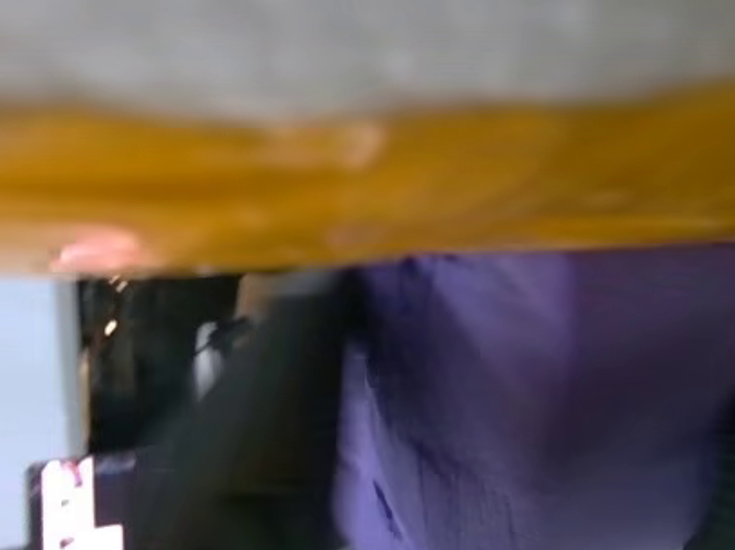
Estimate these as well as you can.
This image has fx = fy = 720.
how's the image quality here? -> It's quite blurry, with little sharp detail anywhere.
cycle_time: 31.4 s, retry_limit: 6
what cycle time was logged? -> The logged cycle time was 31.4 s.
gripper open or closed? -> Can't tell from this view
Calculate the distance from the spot at pixel x=730, y=96 to the point at pixel x=549, y=433. -> About 0.036m apart.
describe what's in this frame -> A blurry close-up with a grey and amber-yellow band across the top, purple fabric-like material at lower right, and a dark, cluttered area at lower left.
